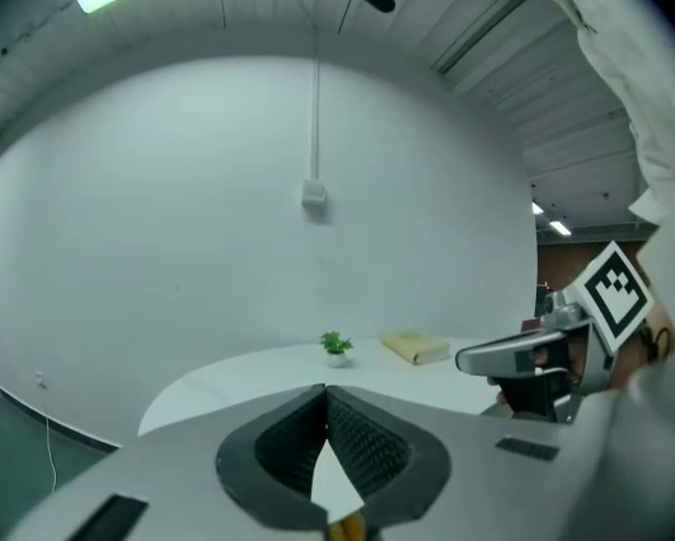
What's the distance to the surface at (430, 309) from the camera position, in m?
Its depth is about 0.92 m.
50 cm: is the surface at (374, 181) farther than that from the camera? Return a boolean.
true
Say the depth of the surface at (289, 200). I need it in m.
Roughly 0.74 m from the viewpoint.
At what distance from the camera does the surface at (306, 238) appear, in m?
Around 0.76 m.
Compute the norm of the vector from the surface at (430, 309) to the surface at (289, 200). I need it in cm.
Straight line: 84 cm.
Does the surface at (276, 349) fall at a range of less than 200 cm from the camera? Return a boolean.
true
